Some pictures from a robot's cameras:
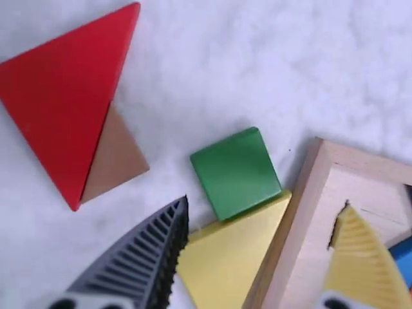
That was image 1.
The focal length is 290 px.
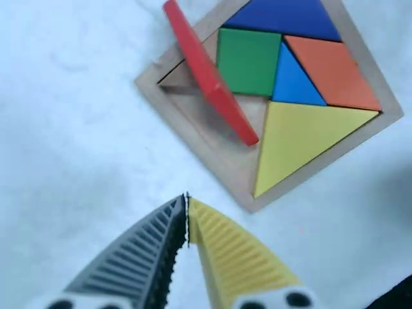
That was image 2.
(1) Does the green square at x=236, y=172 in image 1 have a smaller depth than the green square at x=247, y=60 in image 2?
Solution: Yes.
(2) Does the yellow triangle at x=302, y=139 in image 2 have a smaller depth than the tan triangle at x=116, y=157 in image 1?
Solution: No.
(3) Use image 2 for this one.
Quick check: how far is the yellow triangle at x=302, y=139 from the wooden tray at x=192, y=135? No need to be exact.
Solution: 7 cm.
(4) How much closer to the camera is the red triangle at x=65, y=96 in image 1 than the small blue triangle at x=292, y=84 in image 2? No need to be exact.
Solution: 6 cm.
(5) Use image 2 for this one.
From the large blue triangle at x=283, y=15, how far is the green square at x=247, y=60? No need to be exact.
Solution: 3 cm.
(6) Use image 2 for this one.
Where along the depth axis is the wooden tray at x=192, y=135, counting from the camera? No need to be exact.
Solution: 20 cm.
